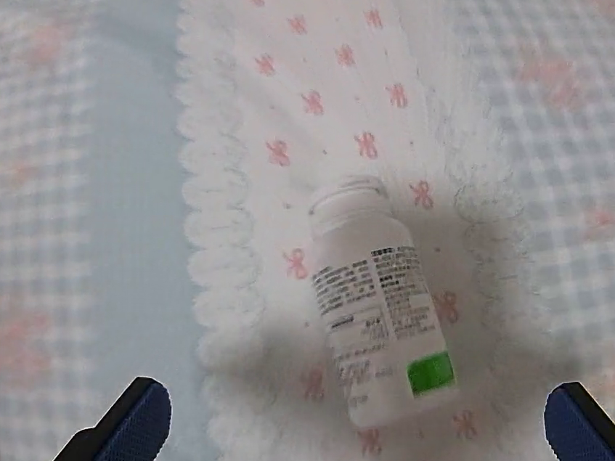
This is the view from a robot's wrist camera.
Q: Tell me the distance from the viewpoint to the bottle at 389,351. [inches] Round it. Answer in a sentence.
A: Relative to the camera, the bottle at 389,351 sits at a depth of 6 inches.
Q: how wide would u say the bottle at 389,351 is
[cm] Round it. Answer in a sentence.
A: From the image, the width of the bottle at 389,351 is estimated at 4 centimetres.
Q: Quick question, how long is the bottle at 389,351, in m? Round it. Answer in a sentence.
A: Tip to tip, the bottle at 389,351 measures about 0.09 metres.
